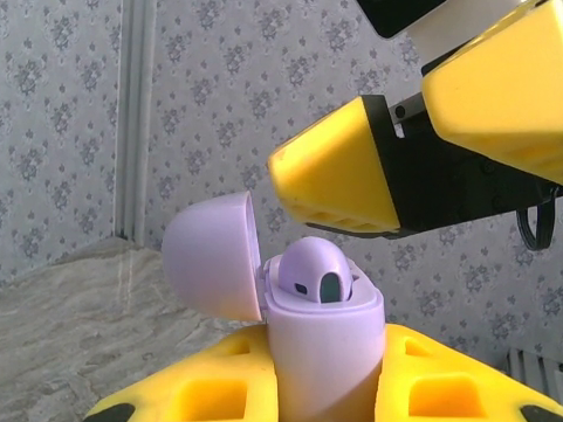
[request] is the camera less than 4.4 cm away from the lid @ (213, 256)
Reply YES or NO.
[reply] NO
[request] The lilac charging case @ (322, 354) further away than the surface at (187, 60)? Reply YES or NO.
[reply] NO
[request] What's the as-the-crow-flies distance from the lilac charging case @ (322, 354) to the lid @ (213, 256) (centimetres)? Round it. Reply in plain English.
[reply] The distance separating the lilac charging case @ (322, 354) and the lid @ (213, 256) is roughly 2 cm.
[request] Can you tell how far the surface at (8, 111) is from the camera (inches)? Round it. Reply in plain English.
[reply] The surface at (8, 111) lies at roughly 26 in from the camera.
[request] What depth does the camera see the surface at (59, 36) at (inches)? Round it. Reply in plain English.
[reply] Along the camera's viewing axis, the surface at (59, 36) is 27 in out.
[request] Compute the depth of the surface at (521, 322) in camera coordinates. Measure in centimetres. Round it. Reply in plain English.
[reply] The surface at (521, 322) appears at a camera distance of 69 cm.
